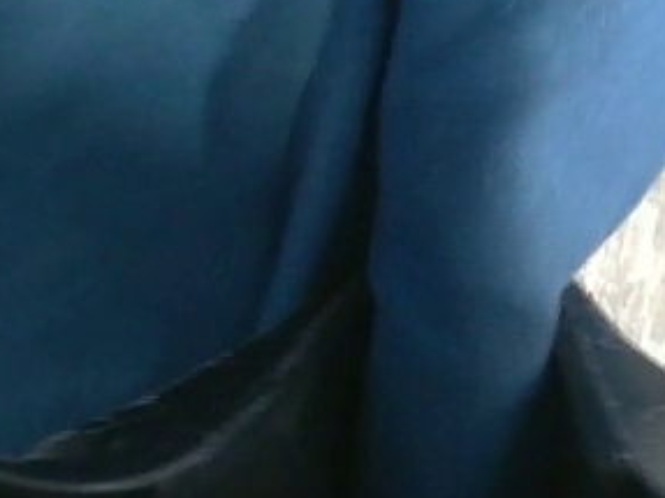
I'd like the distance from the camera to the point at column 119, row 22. 0.109 m.
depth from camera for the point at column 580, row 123 0.108 m.
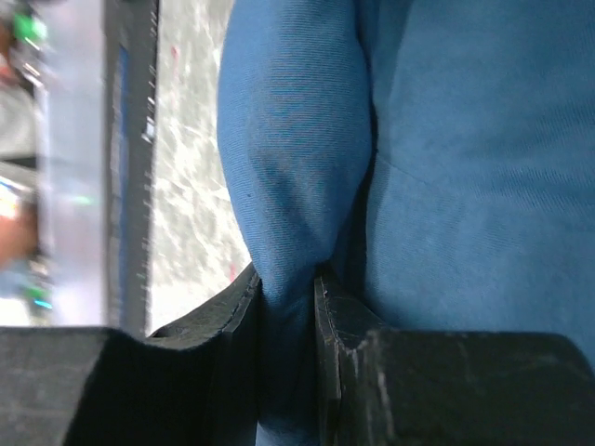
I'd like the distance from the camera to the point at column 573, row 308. 0.090 m.
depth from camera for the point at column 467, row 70 0.107 m.
